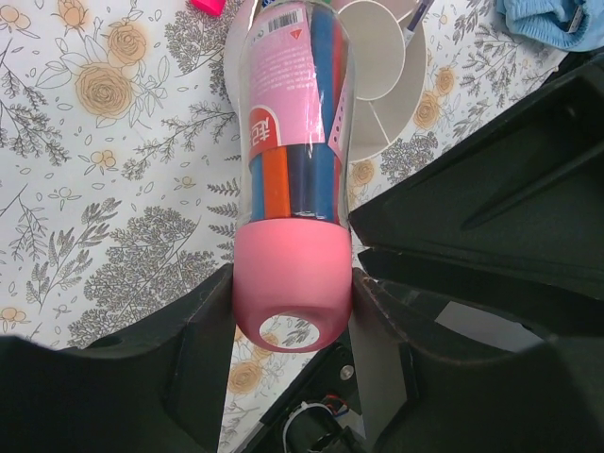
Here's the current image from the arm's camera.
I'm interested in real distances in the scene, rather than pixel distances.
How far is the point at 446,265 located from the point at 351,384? The point at 446,265 and the point at 351,384 sit about 33.7 centimeters from each other.
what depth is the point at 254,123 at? As far as I can tell, the point at 254,123 is 13.8 centimeters from the camera.
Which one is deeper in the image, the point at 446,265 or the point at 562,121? Seen from the camera, of the point at 562,121 and the point at 446,265 the further one is the point at 446,265.
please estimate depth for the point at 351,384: The z-distance from the camera to the point at 351,384 is 46.0 centimeters.
